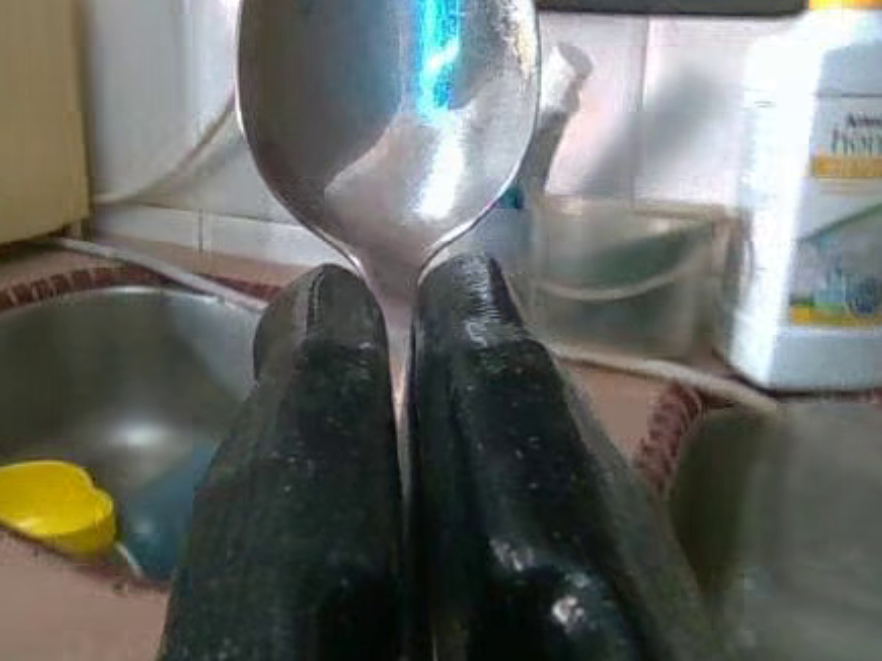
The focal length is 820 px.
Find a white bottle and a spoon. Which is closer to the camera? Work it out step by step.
White bottle: at (842, 90), depth ≈ 40.5 cm
Spoon: at (388, 41), depth ≈ 11.3 cm
Compare the depths: 11.3 < 40.5
Answer: spoon
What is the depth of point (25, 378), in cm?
64.6
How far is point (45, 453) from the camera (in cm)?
66.0
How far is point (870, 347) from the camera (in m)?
0.44
